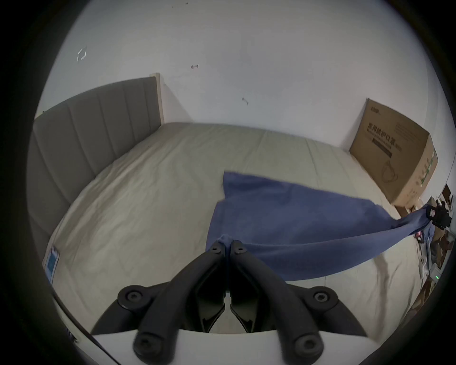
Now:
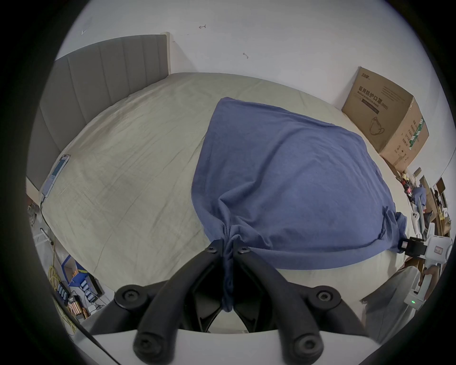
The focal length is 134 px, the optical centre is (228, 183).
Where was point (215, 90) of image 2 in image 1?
[207, 170]
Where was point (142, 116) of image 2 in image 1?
[120, 224]
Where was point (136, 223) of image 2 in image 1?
out of view
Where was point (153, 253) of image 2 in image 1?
out of view
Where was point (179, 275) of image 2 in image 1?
on the gripper
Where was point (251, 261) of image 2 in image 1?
on the gripper
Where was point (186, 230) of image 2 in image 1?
out of view
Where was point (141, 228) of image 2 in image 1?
out of view
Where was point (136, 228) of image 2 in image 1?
out of view
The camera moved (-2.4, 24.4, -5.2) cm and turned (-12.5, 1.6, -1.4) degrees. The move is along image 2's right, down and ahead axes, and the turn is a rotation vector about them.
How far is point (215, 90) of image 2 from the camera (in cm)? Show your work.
Match in image 1: (207, 170)
Lens distortion: too large to triangulate
Estimated depth ~ 47.0 cm
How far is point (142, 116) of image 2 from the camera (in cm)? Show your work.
Match in image 1: (120, 224)
Lens distortion: too large to triangulate
Estimated depth ~ 32.1 cm
